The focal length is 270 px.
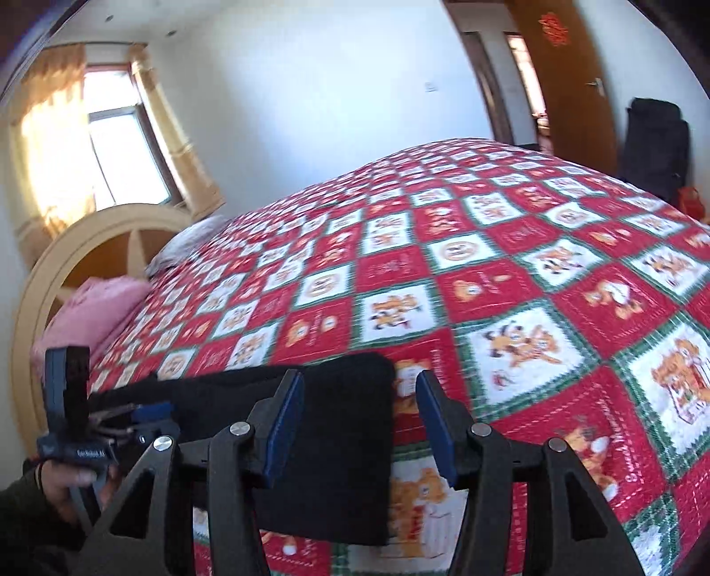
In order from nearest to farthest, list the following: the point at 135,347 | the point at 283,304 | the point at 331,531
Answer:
the point at 331,531
the point at 283,304
the point at 135,347

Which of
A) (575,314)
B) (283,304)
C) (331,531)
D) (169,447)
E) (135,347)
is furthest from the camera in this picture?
(135,347)

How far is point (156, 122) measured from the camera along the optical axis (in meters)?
1.277

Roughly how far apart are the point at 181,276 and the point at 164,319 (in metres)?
0.382

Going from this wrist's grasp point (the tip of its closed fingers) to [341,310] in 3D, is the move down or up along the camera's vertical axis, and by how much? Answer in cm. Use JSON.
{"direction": "up", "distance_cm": 2.9}

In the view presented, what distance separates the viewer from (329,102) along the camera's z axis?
1835 mm

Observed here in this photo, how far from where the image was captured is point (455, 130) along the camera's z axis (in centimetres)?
191.0

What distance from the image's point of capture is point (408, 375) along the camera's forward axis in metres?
0.209

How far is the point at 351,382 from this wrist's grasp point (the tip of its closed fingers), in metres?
0.058

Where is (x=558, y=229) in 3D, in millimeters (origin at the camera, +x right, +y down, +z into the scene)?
(267, -101, 283)

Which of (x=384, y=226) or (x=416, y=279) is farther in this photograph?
(x=384, y=226)

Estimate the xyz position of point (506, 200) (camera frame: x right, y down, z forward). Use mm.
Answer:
(273, -192, 420)

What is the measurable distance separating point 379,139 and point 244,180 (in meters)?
1.290

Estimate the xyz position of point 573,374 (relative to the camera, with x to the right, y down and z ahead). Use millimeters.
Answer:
(139, 45, 131)

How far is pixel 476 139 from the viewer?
42.82 inches

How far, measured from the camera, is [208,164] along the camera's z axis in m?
2.073

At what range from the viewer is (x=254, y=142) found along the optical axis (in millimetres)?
2027

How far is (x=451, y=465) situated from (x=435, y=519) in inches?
3.61

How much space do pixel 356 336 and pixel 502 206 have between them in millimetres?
349

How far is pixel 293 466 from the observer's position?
14.8 cm

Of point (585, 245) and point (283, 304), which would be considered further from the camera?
point (283, 304)

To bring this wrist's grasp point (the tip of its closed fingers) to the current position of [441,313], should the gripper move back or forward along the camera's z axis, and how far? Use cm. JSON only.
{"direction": "forward", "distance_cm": 12.3}

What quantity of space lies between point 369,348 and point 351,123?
2.325 meters

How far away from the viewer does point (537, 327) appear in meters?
0.184

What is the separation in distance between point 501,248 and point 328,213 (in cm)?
49.0

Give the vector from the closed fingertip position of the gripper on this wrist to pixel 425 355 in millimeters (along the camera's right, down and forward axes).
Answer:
(55, 5, 88)

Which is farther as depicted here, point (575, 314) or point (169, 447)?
point (575, 314)
